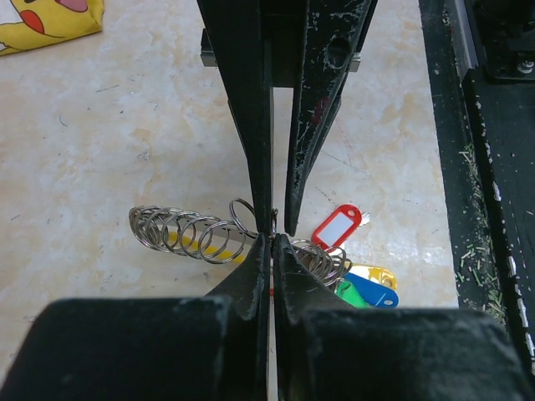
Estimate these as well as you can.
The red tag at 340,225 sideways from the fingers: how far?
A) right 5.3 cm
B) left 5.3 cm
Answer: A
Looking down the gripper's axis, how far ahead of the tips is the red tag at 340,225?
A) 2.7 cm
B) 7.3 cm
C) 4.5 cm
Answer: B
